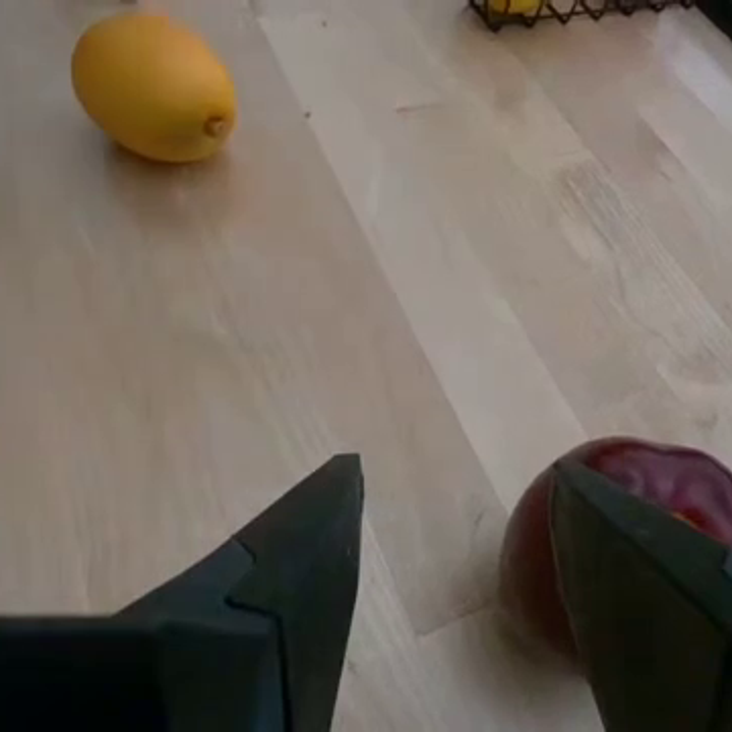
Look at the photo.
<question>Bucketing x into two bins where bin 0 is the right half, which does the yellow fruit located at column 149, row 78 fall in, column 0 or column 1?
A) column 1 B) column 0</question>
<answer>A</answer>
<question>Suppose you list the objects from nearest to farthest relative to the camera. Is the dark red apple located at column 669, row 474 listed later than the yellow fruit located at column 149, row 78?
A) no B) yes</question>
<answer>A</answer>
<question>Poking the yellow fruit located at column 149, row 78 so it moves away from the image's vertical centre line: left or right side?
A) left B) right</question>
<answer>B</answer>
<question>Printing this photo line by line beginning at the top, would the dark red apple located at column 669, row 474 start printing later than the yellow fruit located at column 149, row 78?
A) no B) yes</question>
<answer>B</answer>
